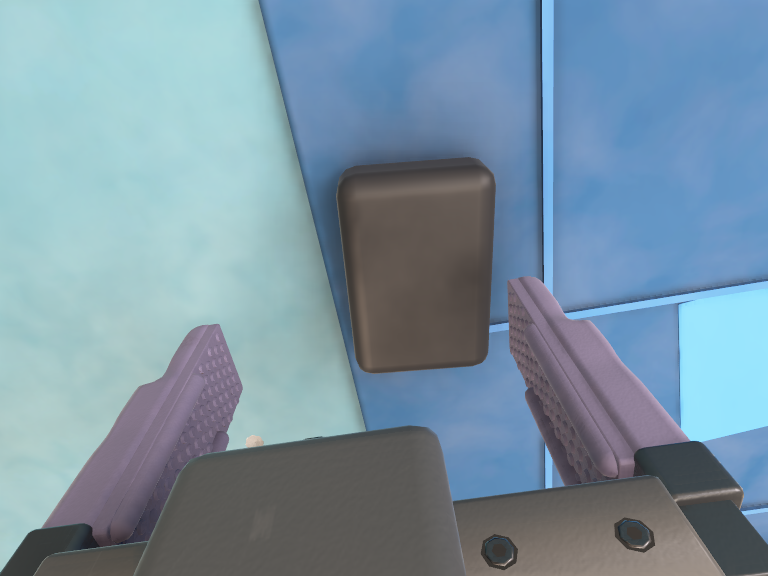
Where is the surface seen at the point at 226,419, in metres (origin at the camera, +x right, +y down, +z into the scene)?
(-0.050, 0.041, 0.145)

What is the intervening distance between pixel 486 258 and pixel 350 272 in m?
0.053

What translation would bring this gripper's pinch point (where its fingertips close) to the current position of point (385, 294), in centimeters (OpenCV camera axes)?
(0.6, -1.4, 2.6)

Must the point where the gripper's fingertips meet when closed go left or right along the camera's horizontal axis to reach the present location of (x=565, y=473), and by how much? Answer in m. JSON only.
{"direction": "right", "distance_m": 0.048}

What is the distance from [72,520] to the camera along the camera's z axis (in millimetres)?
89

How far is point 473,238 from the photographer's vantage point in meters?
0.174

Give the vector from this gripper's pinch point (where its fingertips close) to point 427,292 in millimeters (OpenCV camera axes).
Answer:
(23, -15, 26)

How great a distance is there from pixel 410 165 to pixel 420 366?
8.5 cm

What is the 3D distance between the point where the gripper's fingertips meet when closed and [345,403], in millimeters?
110

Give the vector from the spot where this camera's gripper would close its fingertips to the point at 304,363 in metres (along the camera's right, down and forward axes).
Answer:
(-0.036, 0.023, 0.084)

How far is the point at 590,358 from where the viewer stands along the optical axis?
10.7 centimetres

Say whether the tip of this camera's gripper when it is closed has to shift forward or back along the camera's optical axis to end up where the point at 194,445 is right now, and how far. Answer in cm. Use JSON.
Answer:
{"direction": "back", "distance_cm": 3.3}

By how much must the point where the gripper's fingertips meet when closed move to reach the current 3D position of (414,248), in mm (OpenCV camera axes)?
(17, -31, 18)

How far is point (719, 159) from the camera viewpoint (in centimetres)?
19.2

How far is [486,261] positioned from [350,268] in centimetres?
5.3

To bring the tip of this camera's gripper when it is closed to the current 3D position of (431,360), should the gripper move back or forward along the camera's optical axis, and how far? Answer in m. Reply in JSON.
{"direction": "forward", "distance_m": 0.042}

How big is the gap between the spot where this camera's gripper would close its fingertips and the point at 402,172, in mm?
60

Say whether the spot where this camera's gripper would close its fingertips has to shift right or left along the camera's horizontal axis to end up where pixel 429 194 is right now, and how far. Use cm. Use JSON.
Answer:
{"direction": "right", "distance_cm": 2.2}

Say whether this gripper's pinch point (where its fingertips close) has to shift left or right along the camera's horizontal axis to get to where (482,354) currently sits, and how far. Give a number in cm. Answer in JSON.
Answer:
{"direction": "right", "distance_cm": 4.8}

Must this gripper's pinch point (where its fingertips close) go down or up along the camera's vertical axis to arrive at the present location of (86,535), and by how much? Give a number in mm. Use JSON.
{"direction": "down", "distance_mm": 29}
